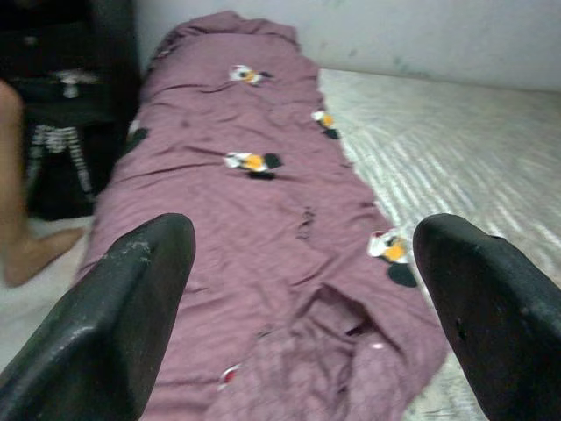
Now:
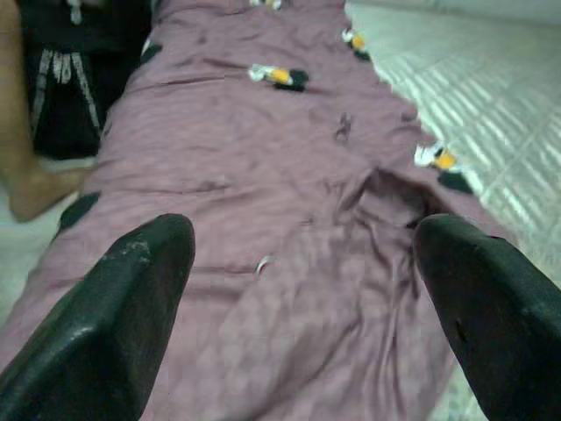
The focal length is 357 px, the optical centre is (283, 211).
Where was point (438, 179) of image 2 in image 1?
[387, 271]
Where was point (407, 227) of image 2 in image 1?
[349, 334]
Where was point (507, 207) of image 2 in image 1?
hidden
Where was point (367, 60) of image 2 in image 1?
[335, 139]
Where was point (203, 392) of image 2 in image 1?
out of view
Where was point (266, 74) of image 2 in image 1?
[240, 162]
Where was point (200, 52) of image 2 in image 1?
[182, 137]
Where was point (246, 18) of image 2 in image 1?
[226, 97]
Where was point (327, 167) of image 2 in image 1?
[289, 264]
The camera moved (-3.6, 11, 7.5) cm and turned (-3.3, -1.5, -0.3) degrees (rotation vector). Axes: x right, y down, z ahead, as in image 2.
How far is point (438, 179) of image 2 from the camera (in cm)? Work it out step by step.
Match in image 1: (387, 271)
Lens distortion: small
With the camera's turn undone = (387, 271) rotated by (3.3, 1.5, 0.3) degrees = (396, 251)
Parallax in y = 251 - 179 = 72 px
Pixels from centre = 251 - 211 = 40 px
Depth = (focal length * move down - pixels from centre * move ahead) / parallax = (357 * 11 - 40 * 7.5) / 72 = (3927 - 300) / 72 = 3627 / 72 = 50.4 cm
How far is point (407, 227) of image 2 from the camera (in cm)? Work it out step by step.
Match in image 1: (349, 334)
Lens distortion: small
With the camera's turn undone = (349, 334) rotated by (3.3, 1.5, 0.3) degrees = (357, 312)
Parallax in y = 312 - 227 = 85 px
Pixels from centre = 312 - 211 = 101 px
Depth = (focal length * move down - pixels from centre * move ahead) / parallax = (357 * 11 - 101 * 7.5) / 85 = (3927 - 757.5) / 85 = 3169.5 / 85 = 37.3 cm
